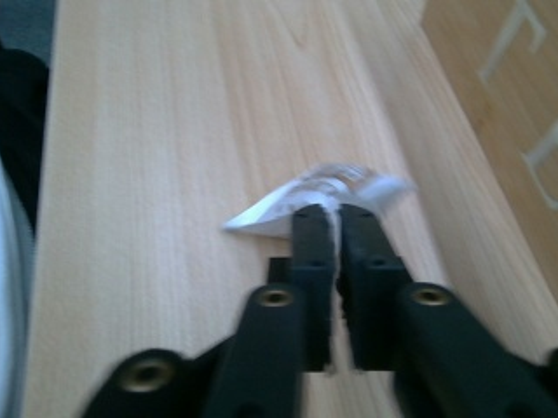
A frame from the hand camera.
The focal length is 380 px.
which one is more distant the spot at <100, 352> or the spot at <74, 70>
Tell me briefly.
That would be the spot at <74, 70>.
Which object, the spot at <351, 148> or the spot at <313, 232>, has more distance to the camera? Tell me briefly.
I'd go with the spot at <351, 148>.
How far away does the spot at <527, 42> sit from the point where this was shot (cm)? Tell me briefly.
The depth is 12.6 centimeters.
camera to the spot at <199, 227> distance pls
Report lengths in cm. Tell me briefly.
Around 15.2 centimeters.
So how far away from us is the spot at <105, 229> in this picture (cm)? Tell me briefly.
Its depth is about 15.3 centimeters.
Measure the straight-line distance from the spot at <313, 232> to the spot at <527, 42>. Report lengths in cm. Tell me briefly.
Just about 10.7 centimeters.
